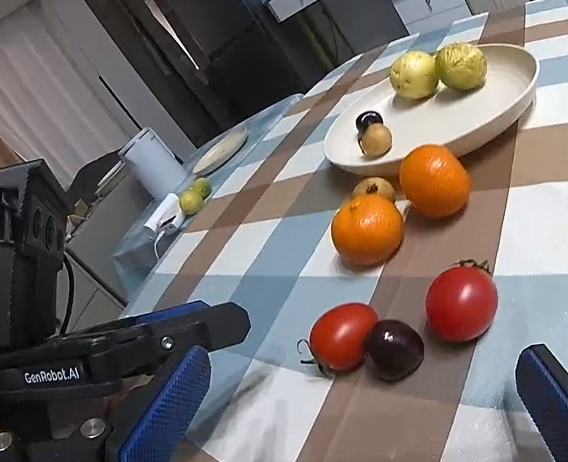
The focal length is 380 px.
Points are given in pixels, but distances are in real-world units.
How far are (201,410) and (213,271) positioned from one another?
15.0 cm

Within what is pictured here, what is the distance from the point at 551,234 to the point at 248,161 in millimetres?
444

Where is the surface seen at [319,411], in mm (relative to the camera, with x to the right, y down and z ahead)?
(14, 86, 166)

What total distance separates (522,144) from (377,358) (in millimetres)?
173

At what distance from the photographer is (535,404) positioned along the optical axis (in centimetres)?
8.0

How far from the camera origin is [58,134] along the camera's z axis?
3.069 metres

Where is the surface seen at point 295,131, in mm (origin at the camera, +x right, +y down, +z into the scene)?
(13, -139, 518)

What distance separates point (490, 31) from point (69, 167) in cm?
362.1

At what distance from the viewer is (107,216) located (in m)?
1.304

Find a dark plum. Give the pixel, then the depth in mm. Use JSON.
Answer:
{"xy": [394, 349], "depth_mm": 144}

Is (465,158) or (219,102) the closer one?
(465,158)

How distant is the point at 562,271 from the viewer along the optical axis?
13.2 centimetres

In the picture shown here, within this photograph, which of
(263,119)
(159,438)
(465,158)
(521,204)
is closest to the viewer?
(159,438)

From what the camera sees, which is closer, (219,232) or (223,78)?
(219,232)

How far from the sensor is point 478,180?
21.1cm

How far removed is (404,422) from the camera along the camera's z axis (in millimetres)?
135

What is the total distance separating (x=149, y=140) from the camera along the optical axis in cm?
118.4

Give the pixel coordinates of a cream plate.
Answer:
(492, 109)

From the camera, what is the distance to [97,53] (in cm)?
287.3
